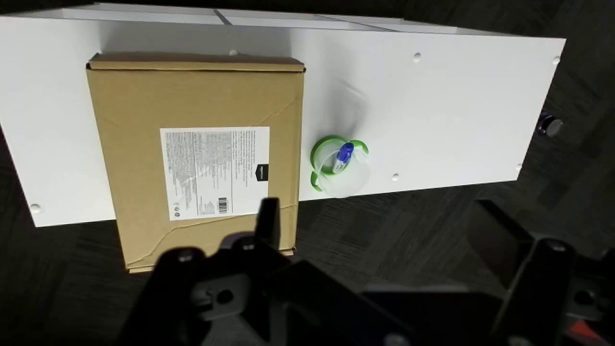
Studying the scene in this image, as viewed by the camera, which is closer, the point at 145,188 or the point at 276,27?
the point at 145,188

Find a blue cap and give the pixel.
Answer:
(343,157)

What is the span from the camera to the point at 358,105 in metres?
0.597

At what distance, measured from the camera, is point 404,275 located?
5.855 ft

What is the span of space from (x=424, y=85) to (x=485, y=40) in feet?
0.422

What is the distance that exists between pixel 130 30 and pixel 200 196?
0.235m

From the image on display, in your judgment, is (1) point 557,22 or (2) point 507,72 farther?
(1) point 557,22

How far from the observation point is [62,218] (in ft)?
1.780

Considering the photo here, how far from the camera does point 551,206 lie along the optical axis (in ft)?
5.981

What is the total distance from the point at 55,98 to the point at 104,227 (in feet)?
2.929

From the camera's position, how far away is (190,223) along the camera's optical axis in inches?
20.20

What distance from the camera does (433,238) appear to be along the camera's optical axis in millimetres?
1705

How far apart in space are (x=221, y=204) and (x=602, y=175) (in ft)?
6.843

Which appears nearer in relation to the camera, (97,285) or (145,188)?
(145,188)

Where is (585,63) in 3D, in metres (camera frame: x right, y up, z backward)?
(1.131, 0.454, -1.446)

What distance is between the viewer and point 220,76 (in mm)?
433

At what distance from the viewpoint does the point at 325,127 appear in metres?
0.599

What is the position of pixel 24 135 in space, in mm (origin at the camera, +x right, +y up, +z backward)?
(-386, 52, -477)
